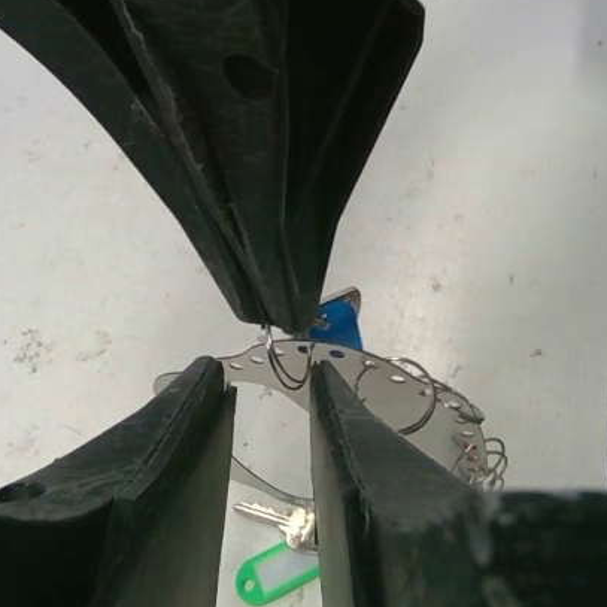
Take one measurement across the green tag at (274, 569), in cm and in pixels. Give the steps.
True size ≈ 2.2 cm
Endpoints: (264, 550), (287, 592)
Size in the image = √((287 − 264)² + (592 − 550)²) = 48 px
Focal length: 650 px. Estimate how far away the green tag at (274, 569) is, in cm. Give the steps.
Distance from the camera = focal length × true size / size in the image = 650 × 2.2 / 48 = 29.8 cm
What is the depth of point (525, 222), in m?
0.40
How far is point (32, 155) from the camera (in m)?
0.56
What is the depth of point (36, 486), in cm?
7.7
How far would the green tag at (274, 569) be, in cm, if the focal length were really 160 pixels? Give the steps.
Distance from the camera = focal length × true size / size in the image = 160 × 2.2 / 48 = 7.3 cm
